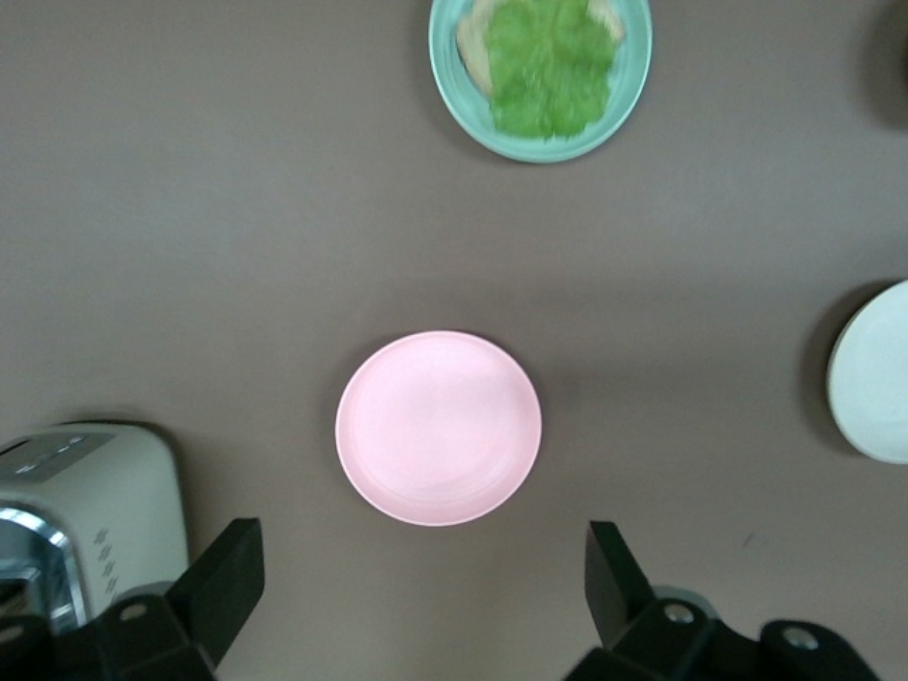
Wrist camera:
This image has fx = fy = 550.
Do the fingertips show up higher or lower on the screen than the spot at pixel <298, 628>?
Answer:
Higher
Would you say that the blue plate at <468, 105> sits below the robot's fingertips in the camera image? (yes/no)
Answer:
No
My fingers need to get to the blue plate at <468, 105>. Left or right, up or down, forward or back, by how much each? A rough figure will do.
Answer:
2 centimeters right; 25 centimeters up; 35 centimeters forward
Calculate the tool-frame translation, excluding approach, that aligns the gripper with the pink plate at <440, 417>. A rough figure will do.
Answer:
1 centimeter left; 4 centimeters down
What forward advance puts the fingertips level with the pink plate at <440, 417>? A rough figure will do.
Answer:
39 centimeters
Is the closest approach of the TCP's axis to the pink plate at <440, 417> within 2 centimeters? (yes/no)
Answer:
No
